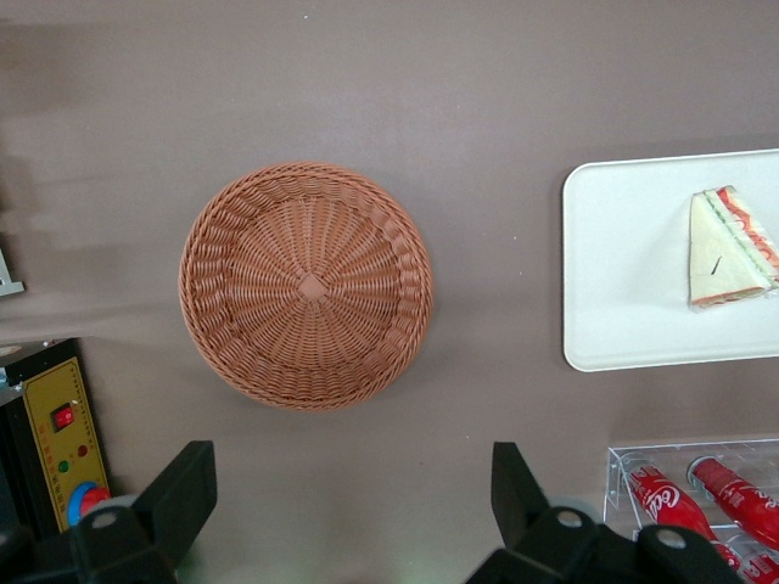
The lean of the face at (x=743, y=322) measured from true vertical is 90 deg.
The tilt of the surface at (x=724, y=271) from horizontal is 85 deg.
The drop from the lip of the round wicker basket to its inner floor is 43 mm.
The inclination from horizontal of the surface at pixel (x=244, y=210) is 55 deg.
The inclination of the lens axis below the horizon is 79 deg.
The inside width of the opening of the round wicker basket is 273 mm.
